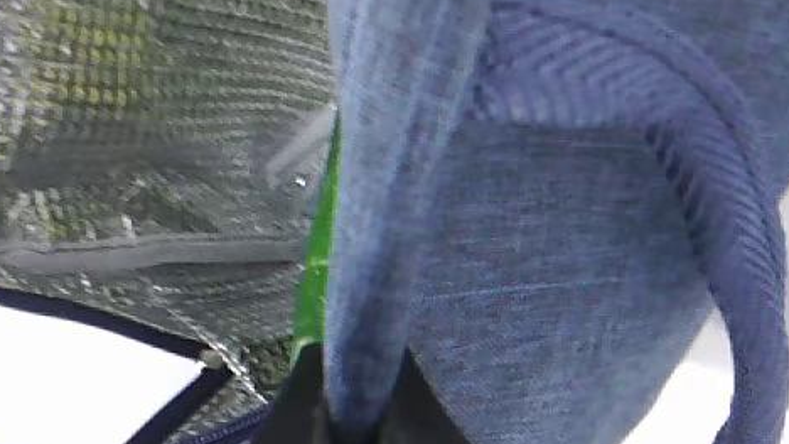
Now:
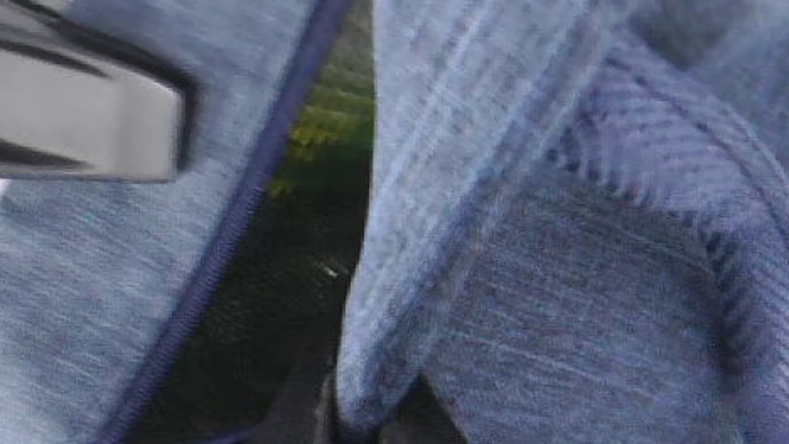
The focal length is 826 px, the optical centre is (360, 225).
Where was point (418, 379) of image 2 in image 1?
on the gripper
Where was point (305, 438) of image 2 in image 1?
on the gripper
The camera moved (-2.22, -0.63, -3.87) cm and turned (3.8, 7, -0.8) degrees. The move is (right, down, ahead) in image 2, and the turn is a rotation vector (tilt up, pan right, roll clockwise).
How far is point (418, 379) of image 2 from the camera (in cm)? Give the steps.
In image 1: it moves with the camera, so can't triangulate
Estimated depth ~ 10.2 cm
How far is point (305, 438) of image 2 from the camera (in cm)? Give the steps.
In image 1: it moves with the camera, so can't triangulate
Estimated depth ~ 8.9 cm
